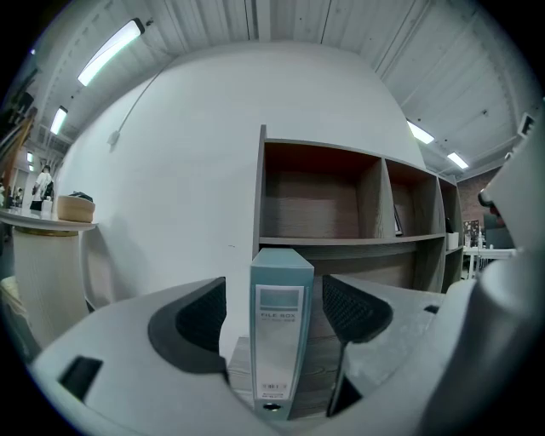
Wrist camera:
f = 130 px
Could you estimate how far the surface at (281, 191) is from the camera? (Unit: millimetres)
Roughly 378 mm from the viewpoint.

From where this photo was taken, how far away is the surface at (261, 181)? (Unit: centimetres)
It's roughly 24.3 cm from the lens.

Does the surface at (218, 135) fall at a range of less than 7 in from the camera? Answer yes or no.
No.

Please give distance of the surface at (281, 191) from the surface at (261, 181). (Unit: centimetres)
Looks like 14.3 cm.

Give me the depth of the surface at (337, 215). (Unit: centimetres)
Looks like 37.1 cm.

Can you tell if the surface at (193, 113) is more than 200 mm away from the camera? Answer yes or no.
Yes.

